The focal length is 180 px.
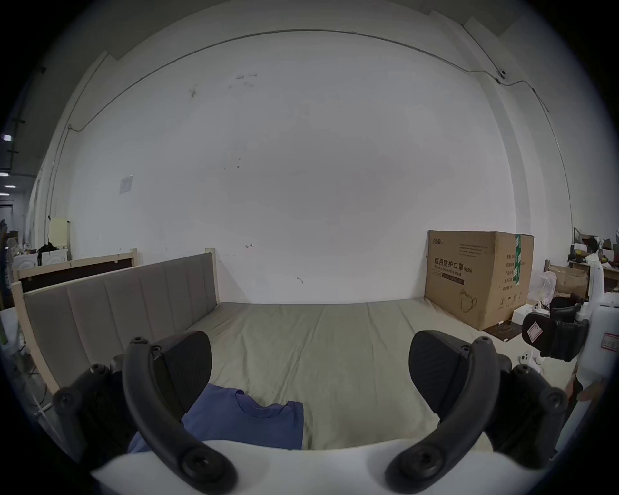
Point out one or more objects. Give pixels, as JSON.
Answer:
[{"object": "short-sleeved shirt", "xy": [247, 418]}]

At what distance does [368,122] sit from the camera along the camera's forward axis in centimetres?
107.5

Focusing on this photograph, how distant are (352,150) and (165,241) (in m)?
1.53

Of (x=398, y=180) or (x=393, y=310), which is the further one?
(x=398, y=180)

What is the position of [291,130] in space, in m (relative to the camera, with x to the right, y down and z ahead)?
(-0.127, -0.810, 1.086)

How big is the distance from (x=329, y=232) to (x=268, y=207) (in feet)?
1.36

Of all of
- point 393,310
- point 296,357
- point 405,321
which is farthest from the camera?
point 393,310

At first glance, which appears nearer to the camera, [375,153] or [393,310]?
[393,310]

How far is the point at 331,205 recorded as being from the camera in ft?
3.71

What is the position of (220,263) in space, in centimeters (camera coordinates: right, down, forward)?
(-61.2, 10.2, 115.5)

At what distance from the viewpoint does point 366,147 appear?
1096mm

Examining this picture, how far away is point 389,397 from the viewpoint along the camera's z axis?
14.67 inches

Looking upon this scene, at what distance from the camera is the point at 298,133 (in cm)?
108.9

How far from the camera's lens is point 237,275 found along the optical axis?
3.813ft

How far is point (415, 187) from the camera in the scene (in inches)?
43.94

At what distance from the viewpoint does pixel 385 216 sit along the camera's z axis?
113.8 cm

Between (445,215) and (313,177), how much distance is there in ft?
3.33

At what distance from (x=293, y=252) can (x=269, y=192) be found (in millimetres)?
417
